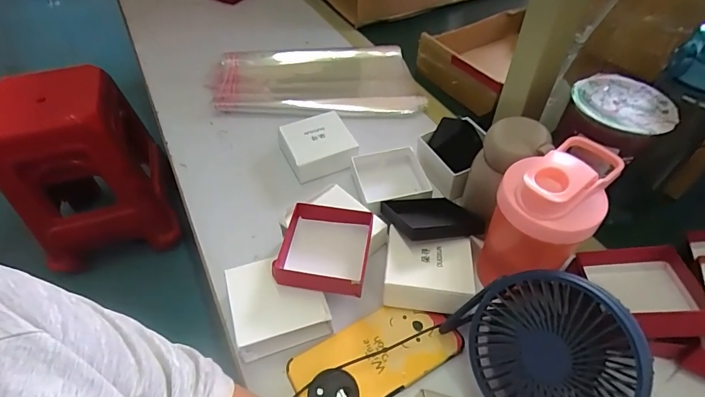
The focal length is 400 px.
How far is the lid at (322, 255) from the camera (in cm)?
41.9
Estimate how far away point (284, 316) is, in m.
0.392
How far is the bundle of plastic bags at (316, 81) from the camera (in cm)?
70.2
